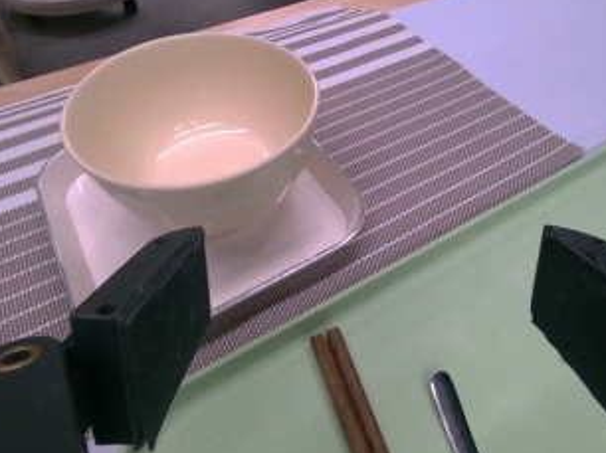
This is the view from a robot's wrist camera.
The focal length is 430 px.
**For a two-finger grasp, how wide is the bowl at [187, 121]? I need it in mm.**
Something like 120 mm.

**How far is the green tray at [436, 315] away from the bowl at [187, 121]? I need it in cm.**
Approximately 18.1 cm.

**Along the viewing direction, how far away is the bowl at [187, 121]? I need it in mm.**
Looks like 258 mm.

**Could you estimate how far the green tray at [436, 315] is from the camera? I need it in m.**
Approximately 0.209 m.

